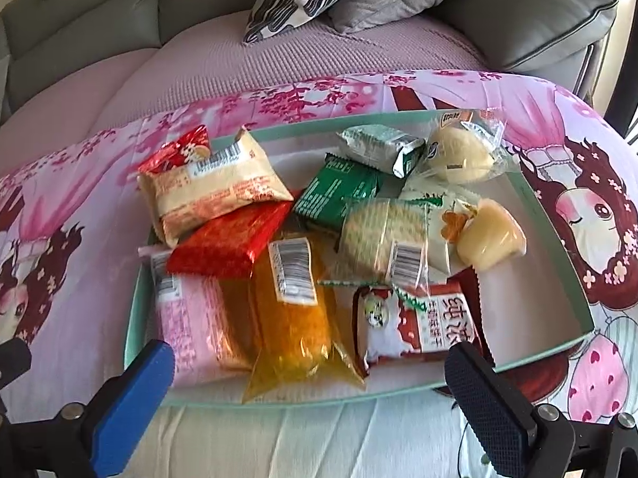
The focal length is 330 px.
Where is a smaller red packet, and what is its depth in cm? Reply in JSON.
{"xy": [226, 247], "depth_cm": 17.9}
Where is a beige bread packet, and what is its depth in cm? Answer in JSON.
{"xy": [190, 195], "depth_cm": 20.3}
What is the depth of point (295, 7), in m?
0.44
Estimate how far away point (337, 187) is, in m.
0.23
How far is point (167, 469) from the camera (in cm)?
15.6
